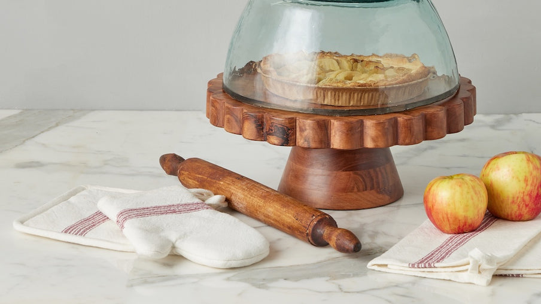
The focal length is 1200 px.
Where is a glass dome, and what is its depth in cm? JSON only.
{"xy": [340, 46], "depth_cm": 148.1}
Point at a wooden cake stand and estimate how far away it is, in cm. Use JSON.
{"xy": [342, 145], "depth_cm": 141.4}
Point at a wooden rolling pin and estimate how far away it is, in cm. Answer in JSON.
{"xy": [261, 203], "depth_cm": 147.5}
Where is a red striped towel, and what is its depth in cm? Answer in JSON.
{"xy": [495, 247], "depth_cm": 136.8}
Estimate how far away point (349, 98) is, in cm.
144.2
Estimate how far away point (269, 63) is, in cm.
150.2
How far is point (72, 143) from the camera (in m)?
1.865
